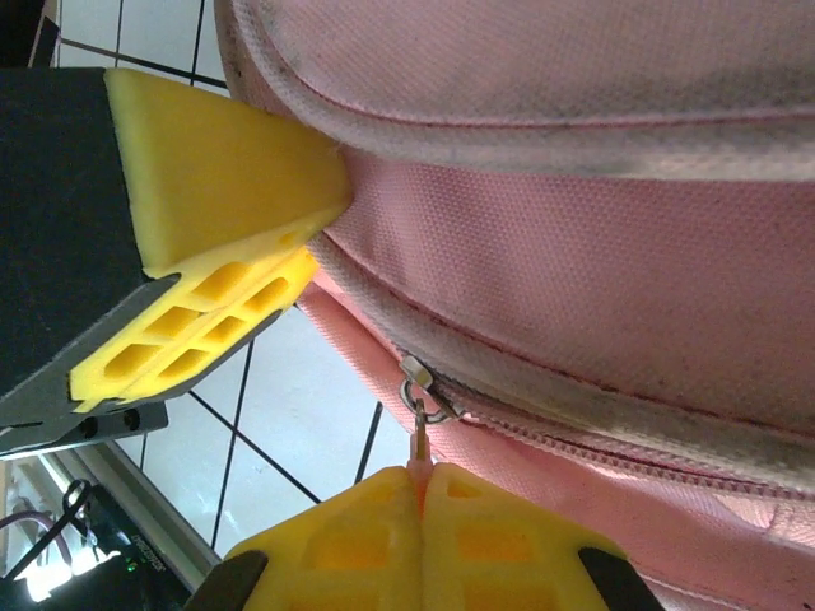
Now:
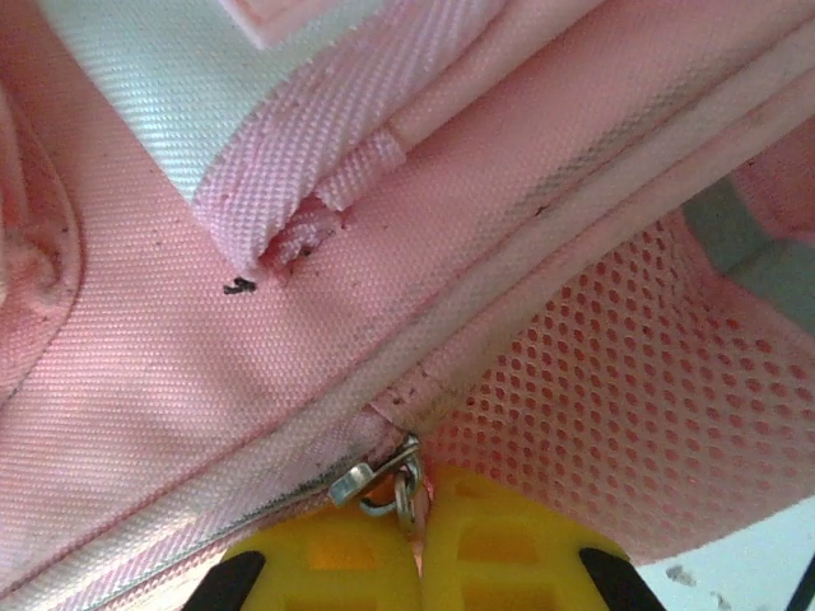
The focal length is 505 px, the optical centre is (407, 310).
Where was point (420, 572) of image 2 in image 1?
on the gripper
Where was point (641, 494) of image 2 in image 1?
out of view
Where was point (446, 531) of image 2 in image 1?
on the gripper
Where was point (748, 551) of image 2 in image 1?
out of view
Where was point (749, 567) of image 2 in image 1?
out of view
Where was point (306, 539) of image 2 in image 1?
on the gripper
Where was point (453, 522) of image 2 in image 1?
on the gripper
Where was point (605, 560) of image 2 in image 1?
on the gripper
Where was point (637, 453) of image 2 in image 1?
out of view
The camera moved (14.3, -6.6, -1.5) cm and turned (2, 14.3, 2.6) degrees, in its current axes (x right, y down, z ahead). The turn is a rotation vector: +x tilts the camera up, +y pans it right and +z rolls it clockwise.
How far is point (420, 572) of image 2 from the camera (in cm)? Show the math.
Same point in image 1: it moves with the camera, so can't triangulate
Estimated depth ≈ 6.1 cm
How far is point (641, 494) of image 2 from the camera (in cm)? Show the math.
Same point in image 1: out of view, so can't triangulate
Estimated depth ≈ 8.3 cm
